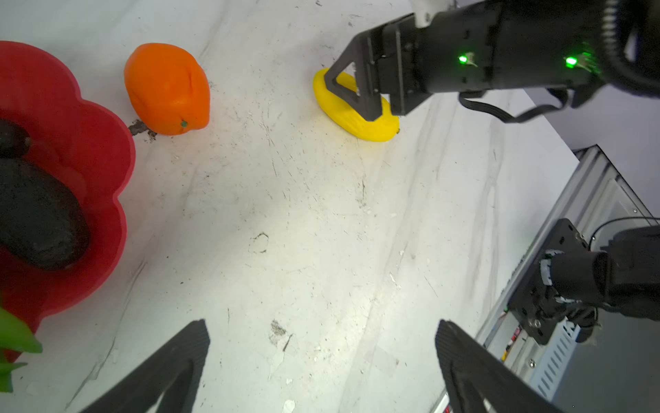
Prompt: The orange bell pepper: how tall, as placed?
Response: 68 millimeters

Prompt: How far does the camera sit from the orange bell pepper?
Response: 203 millimeters

